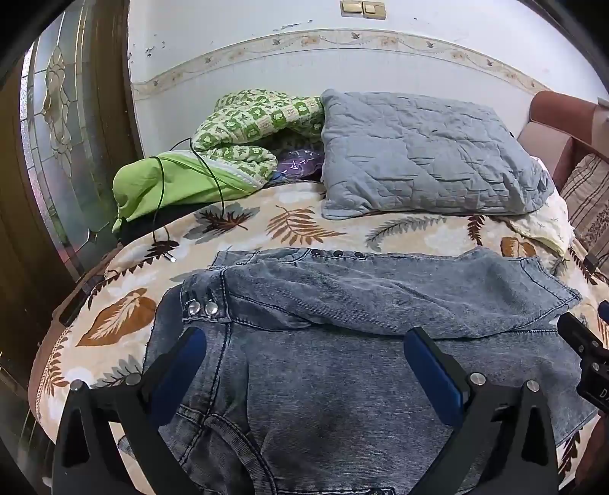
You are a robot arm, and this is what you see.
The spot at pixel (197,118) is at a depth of 79.4 centimetres.
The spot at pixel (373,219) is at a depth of 47.2 centimetres.
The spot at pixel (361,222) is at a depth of 46.5 centimetres.
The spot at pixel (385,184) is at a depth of 44.0 centimetres.
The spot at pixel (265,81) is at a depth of 69.1 centimetres.
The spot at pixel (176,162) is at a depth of 43.4 centimetres.
